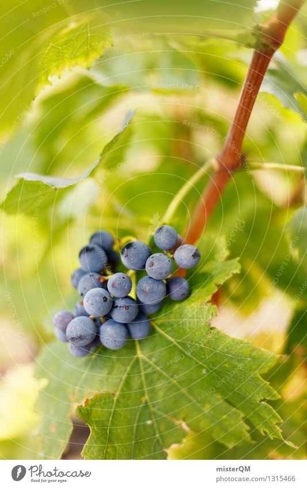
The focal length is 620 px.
Q1. Distance of the single round grape at [81, 331] from the lens? Reply in plain English.
A1. The single round grape at [81, 331] lies at roughly 265 millimetres from the camera.

Q2. Distance from the grape stem at [188, 188] to the green grape leaf at [160, 383]? Reply in plain English.
A2. The actual distance between the green grape leaf at [160, 383] and the grape stem at [188, 188] is close to 93 millimetres.

Q3. Which is closer to the camera if you compare the bunch of grapes and point [135, 193]? Reply in plain English.
A3. Between point [135, 193] and the bunch of grapes, the nearer to the camera turns out to be the bunch of grapes.

Q4. Along the viewing direction, how far away is the grape stem at [188, 188]? Reply in plain English.
A4. Relative to the camera, the grape stem at [188, 188] sits at a depth of 300 millimetres.

Q5. whats closer to the camera point [60, 287] or the green grape leaf at [160, 383]
Reply in plain English.
A5. When point [60, 287] and the green grape leaf at [160, 383] are compared by distance to the camera, the closer is the green grape leaf at [160, 383].

Q6. What's the distance to the dark purple grape at [93, 258] from the camera position? Reply in plain English.
A6. The distance between the camera and the dark purple grape at [93, 258] comes out to 275 millimetres.

